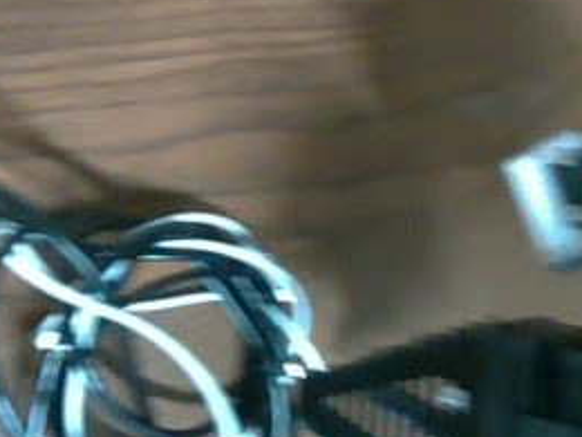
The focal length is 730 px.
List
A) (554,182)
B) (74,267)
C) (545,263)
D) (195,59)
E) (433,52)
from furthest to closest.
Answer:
(545,263) > (433,52) > (195,59) > (74,267) > (554,182)

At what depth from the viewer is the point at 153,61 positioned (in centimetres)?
27.3

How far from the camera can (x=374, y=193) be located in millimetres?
336

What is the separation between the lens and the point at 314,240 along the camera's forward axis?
1.037ft

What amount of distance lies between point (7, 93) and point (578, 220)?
185mm

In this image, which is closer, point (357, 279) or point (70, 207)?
point (70, 207)

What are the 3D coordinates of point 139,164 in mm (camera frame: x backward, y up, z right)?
(-270, 19, -56)

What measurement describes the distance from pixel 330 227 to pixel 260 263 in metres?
0.052

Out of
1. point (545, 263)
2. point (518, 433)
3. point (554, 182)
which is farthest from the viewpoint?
point (545, 263)

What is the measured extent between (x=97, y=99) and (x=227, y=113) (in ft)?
0.175

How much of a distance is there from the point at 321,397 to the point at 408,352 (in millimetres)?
40

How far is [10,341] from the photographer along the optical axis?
240mm

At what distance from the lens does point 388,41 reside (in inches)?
13.44

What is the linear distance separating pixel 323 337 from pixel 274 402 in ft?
0.145

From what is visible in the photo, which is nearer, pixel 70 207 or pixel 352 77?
pixel 70 207

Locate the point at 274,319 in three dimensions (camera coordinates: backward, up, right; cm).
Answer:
(-28.3, -4.0, -0.7)

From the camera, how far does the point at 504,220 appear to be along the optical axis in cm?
38.9

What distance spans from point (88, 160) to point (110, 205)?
1.8cm

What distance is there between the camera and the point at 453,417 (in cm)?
20.5

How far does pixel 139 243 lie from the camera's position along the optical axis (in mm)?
257

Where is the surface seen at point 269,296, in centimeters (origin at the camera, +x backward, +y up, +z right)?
(-28.4, -3.1, -0.9)

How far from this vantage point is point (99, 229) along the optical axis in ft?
0.852

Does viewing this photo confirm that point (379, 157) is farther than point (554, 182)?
Yes
